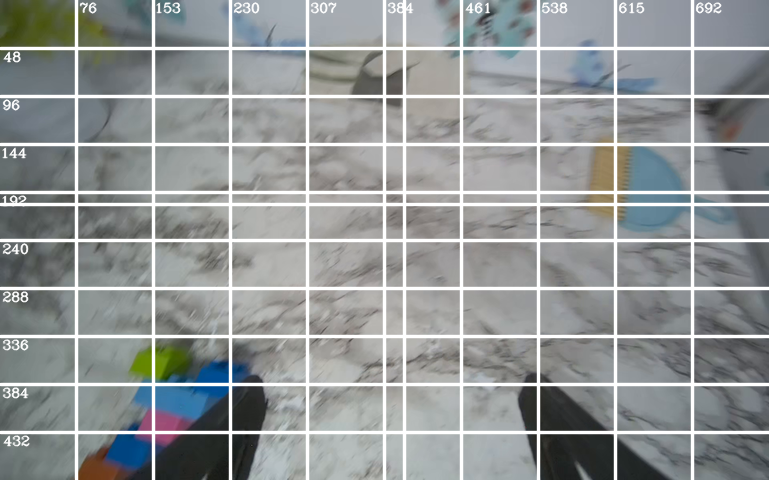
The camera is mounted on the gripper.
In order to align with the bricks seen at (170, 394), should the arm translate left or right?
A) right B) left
B
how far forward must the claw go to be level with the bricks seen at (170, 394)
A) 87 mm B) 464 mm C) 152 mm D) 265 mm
A
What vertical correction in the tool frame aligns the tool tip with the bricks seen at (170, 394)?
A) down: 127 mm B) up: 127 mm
A
